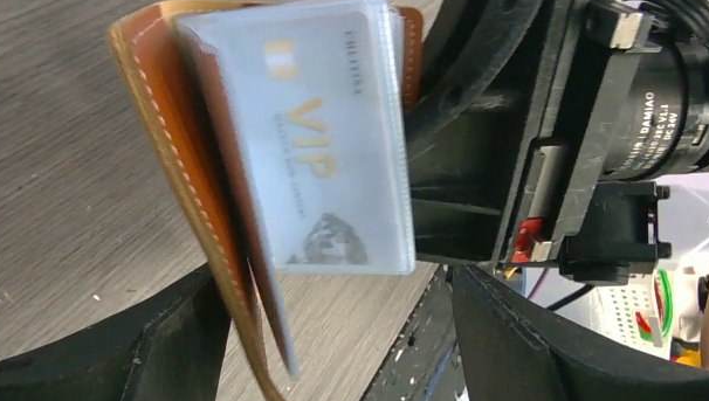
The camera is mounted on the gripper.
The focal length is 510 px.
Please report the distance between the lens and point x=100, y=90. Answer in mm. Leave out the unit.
210

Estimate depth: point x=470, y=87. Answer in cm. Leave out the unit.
15.3

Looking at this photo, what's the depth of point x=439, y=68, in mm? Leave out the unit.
179

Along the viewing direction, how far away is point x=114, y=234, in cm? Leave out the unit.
21.1

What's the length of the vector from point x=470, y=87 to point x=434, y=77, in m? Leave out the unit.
0.029

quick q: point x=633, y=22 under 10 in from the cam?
Yep

